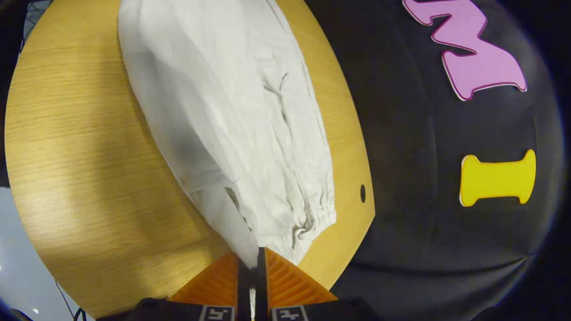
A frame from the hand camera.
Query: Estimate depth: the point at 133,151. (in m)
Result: Its depth is about 0.122 m.
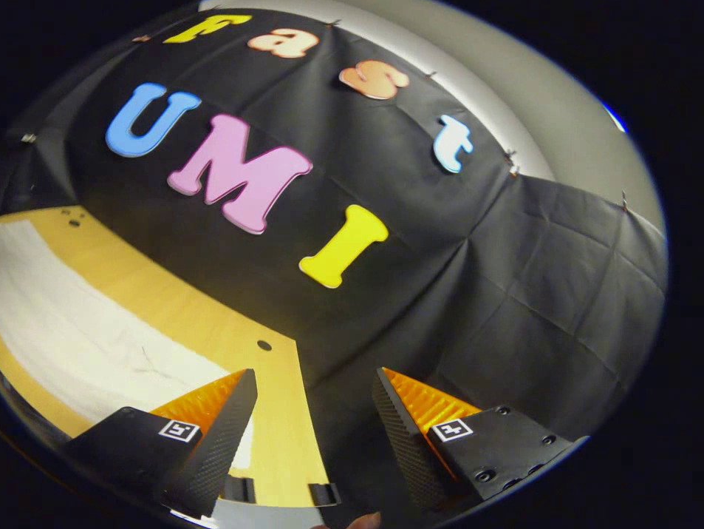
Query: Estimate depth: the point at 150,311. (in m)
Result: Its depth is about 0.405 m.
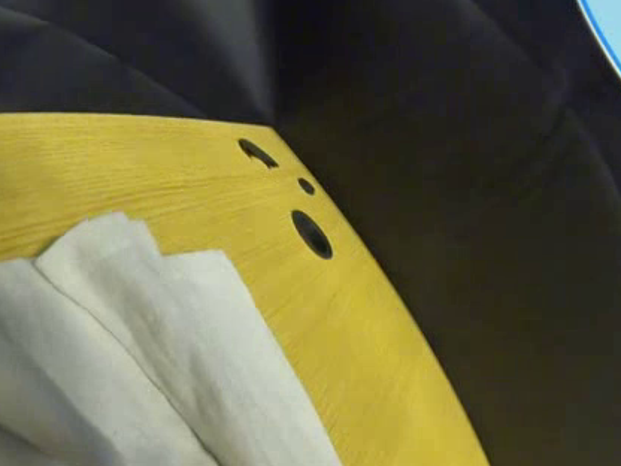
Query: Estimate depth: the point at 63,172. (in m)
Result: Its depth is about 0.195 m.
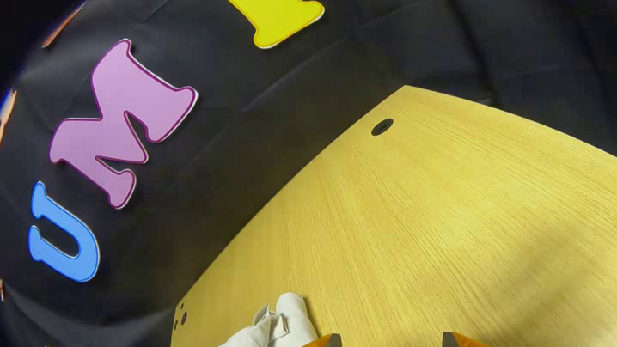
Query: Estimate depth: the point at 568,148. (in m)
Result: Its depth is about 0.196 m.
